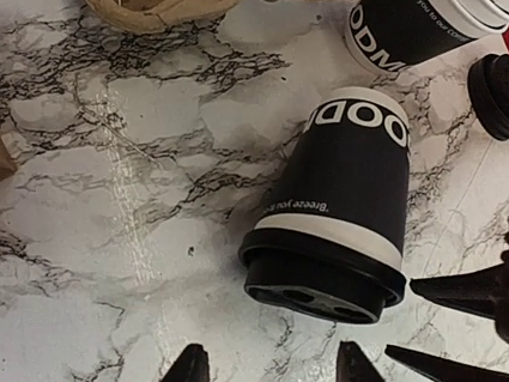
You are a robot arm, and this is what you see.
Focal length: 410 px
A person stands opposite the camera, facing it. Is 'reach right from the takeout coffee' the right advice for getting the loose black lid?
no
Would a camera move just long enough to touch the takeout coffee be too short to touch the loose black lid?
yes
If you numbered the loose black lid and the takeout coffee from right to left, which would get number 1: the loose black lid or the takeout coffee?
the loose black lid
